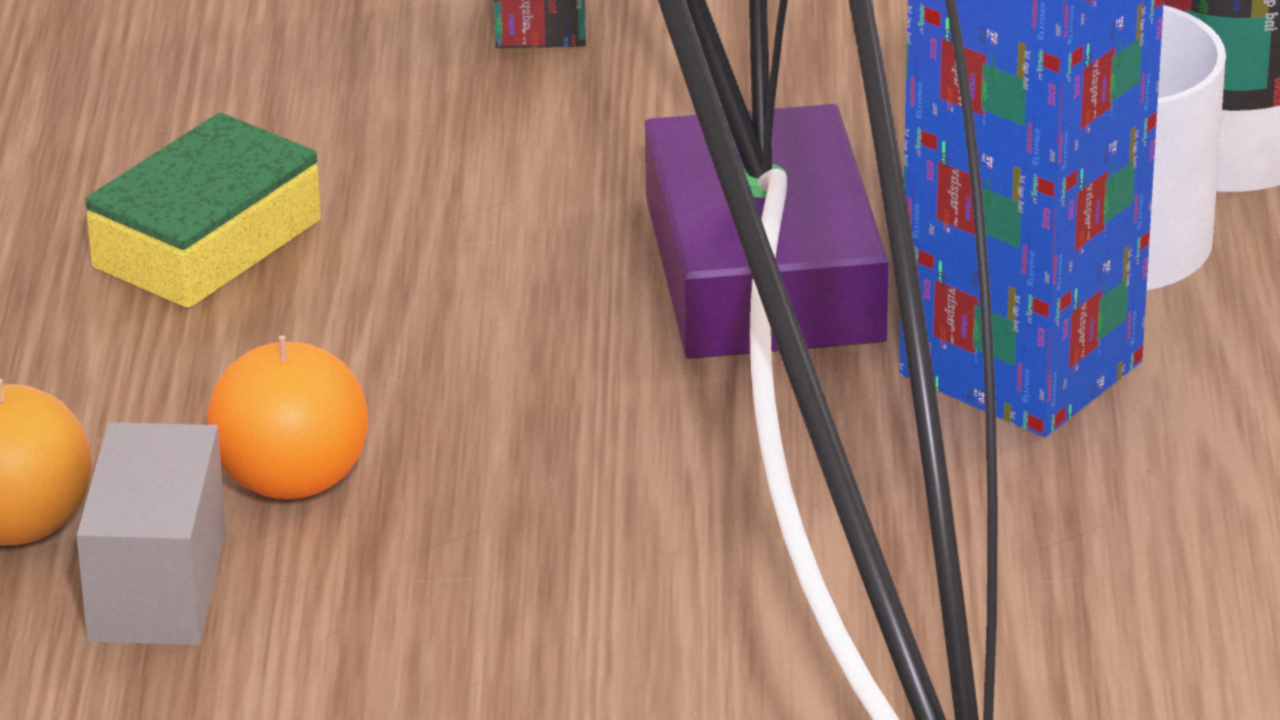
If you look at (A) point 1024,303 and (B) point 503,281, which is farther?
(B) point 503,281

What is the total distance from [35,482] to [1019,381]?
38.3 centimetres

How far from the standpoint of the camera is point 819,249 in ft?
5.979

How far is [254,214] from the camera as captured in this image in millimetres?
1880

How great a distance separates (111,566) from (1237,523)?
1.399 ft

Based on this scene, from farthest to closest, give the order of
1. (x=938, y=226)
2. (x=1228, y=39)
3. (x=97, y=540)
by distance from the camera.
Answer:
(x=1228, y=39) → (x=938, y=226) → (x=97, y=540)

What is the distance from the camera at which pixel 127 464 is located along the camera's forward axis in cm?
169.5

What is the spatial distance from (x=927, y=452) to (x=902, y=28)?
24.81 inches

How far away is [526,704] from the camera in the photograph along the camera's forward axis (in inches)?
65.07

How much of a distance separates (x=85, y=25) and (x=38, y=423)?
0.392 meters

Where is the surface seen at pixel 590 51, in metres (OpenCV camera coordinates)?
(-0.022, -0.137, 2.035)

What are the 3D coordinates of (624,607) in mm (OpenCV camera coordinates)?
(-6, 92, 1700)

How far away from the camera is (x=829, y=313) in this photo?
5.997 ft

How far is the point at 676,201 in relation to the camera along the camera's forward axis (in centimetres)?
185.3

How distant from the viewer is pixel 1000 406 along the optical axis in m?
1.793

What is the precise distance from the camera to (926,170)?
1760 mm

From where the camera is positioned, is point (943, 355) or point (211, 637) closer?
point (211, 637)
